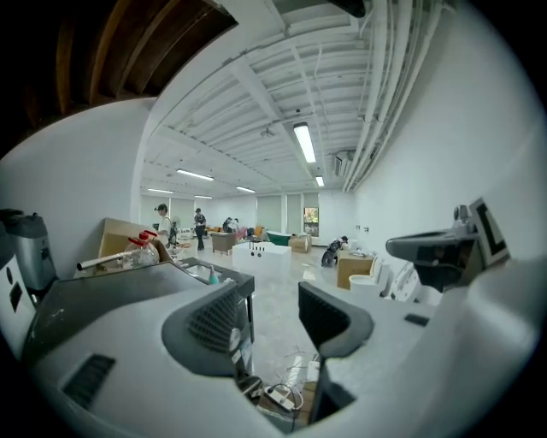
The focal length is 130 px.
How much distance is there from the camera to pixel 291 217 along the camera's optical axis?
5.046 m

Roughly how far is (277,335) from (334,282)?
5.597 feet

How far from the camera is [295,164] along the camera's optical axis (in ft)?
10.960

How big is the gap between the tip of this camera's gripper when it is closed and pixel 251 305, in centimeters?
123.0

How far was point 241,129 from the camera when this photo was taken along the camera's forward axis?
190.2cm

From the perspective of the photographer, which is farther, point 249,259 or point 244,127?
point 249,259

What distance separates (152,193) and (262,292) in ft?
17.488

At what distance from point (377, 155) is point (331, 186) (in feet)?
9.485

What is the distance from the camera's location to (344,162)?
2.535m

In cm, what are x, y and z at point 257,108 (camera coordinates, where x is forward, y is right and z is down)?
(143.2, -17.1, -151.0)

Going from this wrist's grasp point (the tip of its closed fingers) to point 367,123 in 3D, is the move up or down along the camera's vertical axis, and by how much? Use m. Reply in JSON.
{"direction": "up", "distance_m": 1.192}

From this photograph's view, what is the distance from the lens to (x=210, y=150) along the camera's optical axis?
7.903 feet

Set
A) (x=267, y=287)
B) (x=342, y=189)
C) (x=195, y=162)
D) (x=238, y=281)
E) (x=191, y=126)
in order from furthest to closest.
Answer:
1. (x=342, y=189)
2. (x=195, y=162)
3. (x=267, y=287)
4. (x=191, y=126)
5. (x=238, y=281)

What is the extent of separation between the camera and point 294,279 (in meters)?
2.647

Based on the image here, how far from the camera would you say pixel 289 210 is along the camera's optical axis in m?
5.084

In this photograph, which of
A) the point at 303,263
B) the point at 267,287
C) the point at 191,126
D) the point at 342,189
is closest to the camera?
the point at 191,126

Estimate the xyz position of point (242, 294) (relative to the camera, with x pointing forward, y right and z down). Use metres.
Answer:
(0.914, -0.217, 0.582)

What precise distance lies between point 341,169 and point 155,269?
12.455 ft

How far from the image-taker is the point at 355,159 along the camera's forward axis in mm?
2118

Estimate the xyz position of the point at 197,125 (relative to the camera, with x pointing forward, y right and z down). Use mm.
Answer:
(1653, -1163, -1520)

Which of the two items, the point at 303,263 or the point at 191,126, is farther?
the point at 303,263

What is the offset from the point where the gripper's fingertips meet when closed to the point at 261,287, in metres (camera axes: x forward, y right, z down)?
(2.227, -0.169, 1.245)

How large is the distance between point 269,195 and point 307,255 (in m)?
2.746

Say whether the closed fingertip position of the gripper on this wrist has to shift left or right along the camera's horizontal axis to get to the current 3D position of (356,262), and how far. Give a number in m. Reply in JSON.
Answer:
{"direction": "right", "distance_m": 1.506}

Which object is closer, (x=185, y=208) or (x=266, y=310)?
(x=266, y=310)

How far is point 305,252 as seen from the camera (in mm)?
4525

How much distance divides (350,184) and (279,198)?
8.688 ft
